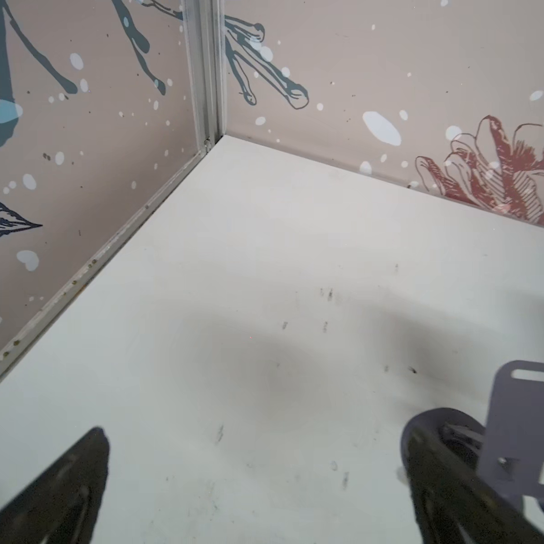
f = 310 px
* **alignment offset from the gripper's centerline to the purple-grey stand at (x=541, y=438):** 164 millimeters to the right, then 71 millimeters down.
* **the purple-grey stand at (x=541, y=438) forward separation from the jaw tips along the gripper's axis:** 50 millimeters.
